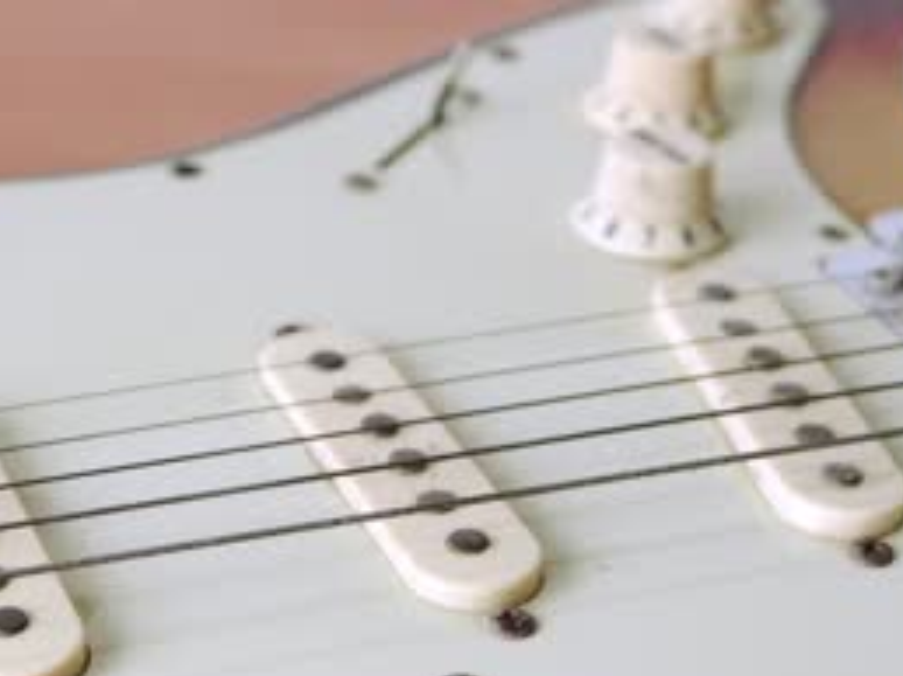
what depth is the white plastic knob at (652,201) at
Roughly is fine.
Estimated at 62 cm.
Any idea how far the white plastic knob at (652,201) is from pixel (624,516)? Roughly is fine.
Roughly 9 cm.
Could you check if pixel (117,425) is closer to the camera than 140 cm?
yes
